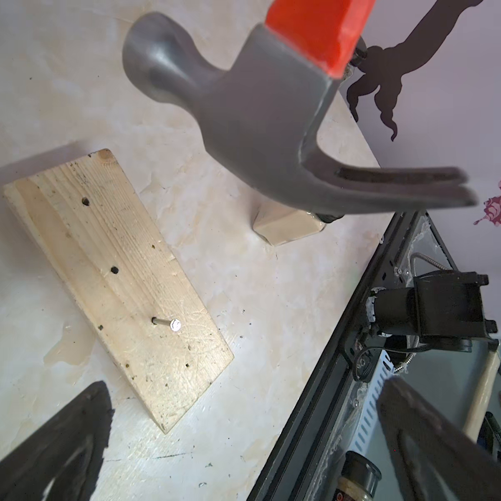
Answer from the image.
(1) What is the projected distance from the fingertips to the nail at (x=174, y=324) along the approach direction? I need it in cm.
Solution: 10.8 cm
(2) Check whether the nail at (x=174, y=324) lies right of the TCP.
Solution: No
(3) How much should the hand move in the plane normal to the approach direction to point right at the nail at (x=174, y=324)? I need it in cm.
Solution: Left 5.5 cm; down 6.9 cm
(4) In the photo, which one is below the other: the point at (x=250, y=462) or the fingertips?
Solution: The point at (x=250, y=462)
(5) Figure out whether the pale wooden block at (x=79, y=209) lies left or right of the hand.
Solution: Left
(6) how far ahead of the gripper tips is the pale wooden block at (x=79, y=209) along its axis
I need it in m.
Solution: 0.133 m
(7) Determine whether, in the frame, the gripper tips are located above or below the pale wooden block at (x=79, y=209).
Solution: Below
